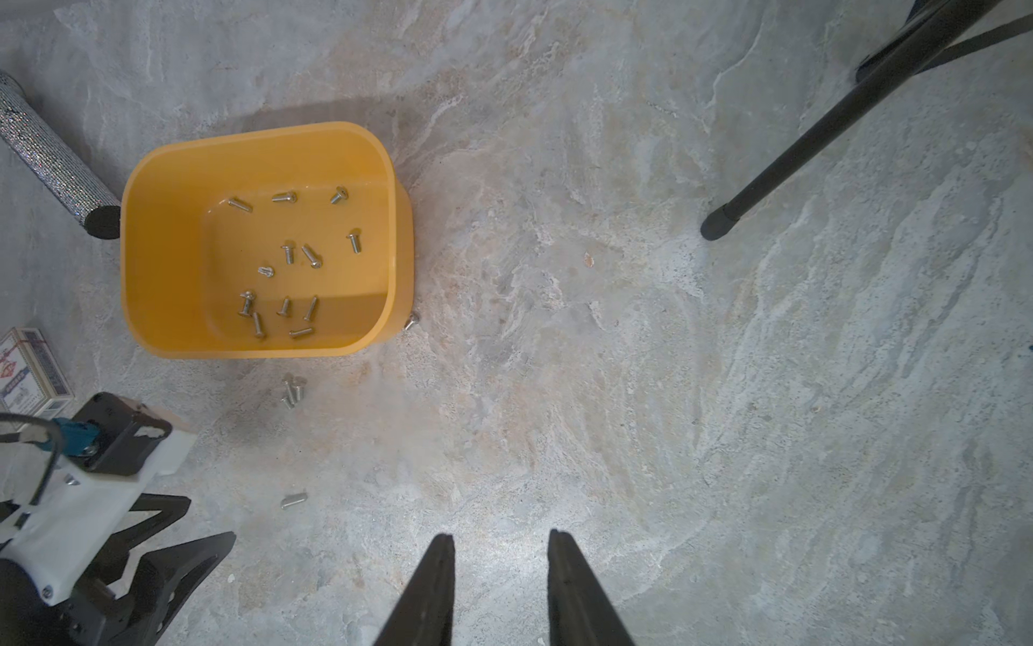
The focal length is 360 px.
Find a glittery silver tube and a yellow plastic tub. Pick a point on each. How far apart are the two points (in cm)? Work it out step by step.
Glittery silver tube: pixel (87, 203), depth ≈ 35.3 cm
Yellow plastic tub: pixel (199, 245), depth ≈ 36.5 cm
Gap in the image plane ≈ 10.5 cm
Depth gap = 36.5 − 35.3 = 1.2 cm
Distance = √(gap in the image plane² + depth gap²) = √(10.5² + 1.2²) = 10.6 cm
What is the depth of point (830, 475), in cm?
27.5
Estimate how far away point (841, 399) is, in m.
0.274
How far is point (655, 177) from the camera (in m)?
0.298
